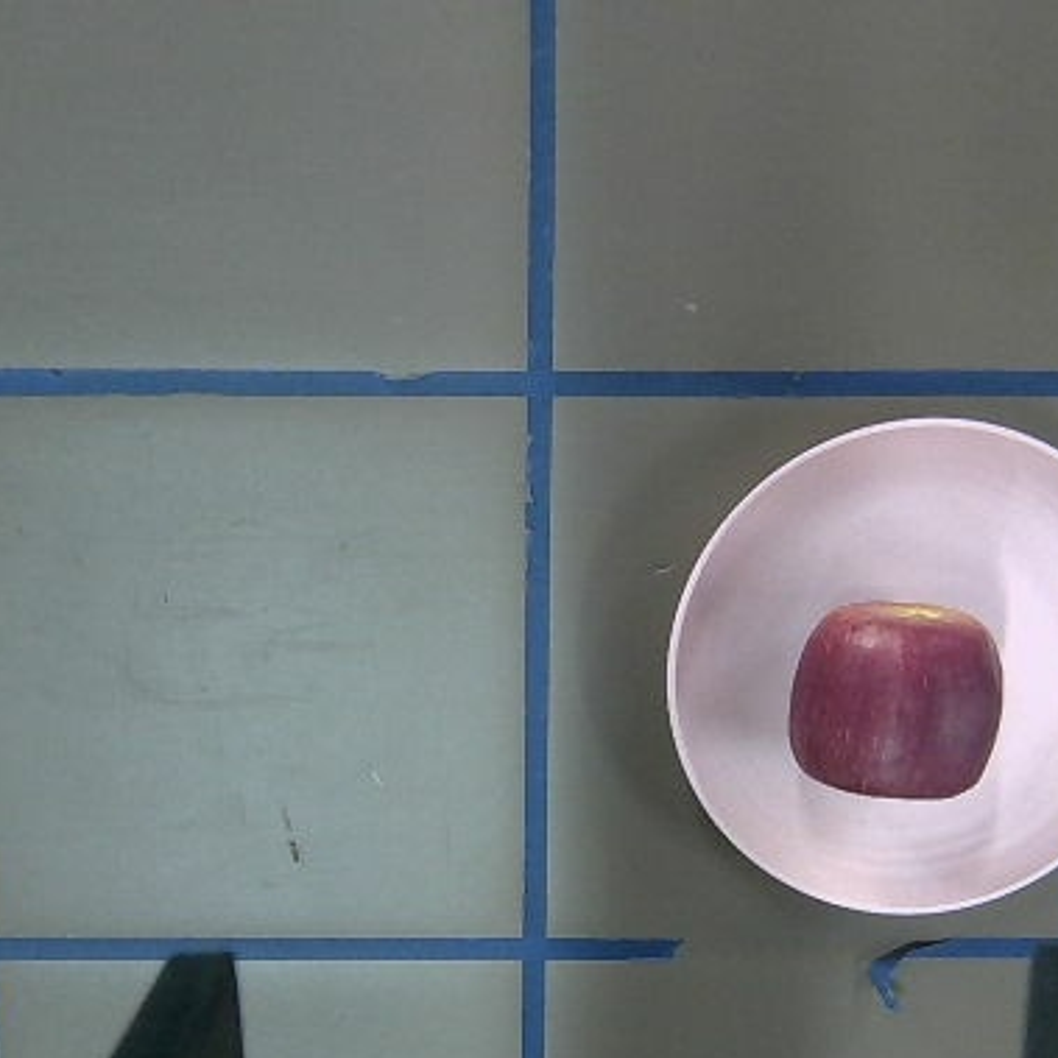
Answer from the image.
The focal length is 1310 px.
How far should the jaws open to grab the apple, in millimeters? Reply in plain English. That'd be about 73 mm.
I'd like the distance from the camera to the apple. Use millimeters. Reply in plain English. I'd say 456 mm.
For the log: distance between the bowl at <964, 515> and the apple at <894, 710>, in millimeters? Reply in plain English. Straight line: 98 mm.
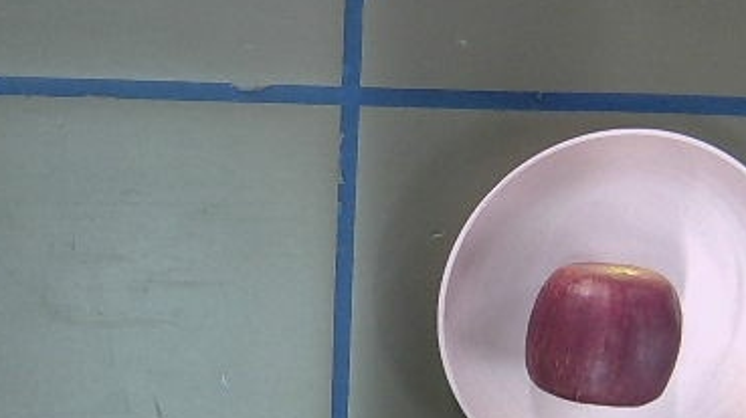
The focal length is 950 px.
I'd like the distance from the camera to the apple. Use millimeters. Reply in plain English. I'd say 453 mm.
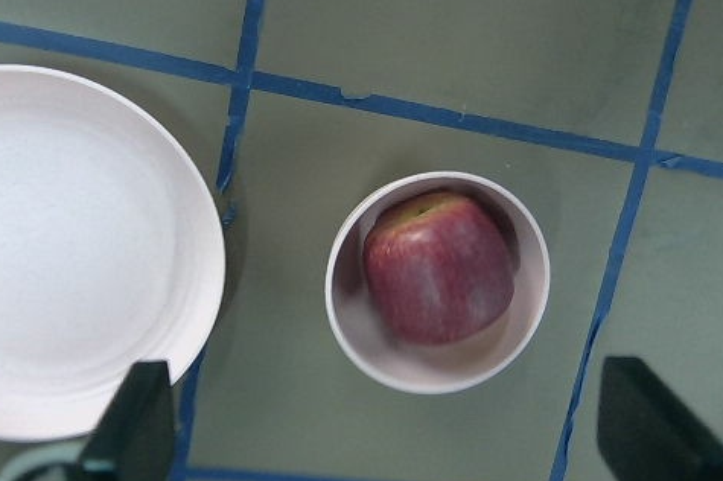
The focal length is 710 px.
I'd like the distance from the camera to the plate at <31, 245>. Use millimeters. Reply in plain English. I'd say 375 mm.
